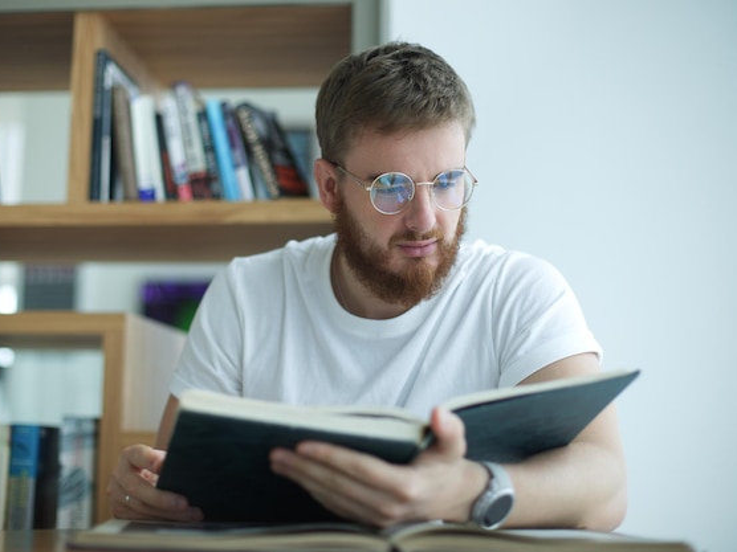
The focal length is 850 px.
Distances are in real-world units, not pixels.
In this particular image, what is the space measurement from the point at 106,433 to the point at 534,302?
95cm

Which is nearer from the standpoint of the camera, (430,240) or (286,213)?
(430,240)

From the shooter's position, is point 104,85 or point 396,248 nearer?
point 396,248

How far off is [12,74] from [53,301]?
3162mm

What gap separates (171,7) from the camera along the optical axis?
1.83 m

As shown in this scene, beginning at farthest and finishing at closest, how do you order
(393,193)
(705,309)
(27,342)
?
(27,342)
(705,309)
(393,193)

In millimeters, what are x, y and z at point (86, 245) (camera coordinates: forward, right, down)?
(2027, -675, -73)

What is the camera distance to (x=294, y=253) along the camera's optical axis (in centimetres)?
150

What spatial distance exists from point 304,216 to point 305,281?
301 millimetres

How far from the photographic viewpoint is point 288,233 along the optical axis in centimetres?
186

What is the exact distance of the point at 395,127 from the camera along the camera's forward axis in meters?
1.25

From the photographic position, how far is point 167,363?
80.1 inches

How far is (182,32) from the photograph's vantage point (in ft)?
6.37

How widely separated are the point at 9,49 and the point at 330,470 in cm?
171

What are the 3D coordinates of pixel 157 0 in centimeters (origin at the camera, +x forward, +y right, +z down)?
(183, -46, -59)

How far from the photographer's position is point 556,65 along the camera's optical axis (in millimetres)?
1721

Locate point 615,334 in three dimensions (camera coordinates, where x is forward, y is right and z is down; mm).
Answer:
(1643, 478, 113)

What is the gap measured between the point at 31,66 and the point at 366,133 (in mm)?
1272

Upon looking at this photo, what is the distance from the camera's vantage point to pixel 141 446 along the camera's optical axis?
1061 mm

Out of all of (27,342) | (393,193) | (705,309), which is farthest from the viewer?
(27,342)

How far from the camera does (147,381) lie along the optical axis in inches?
73.7

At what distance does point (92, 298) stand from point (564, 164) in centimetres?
398

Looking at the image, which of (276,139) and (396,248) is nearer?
(396,248)
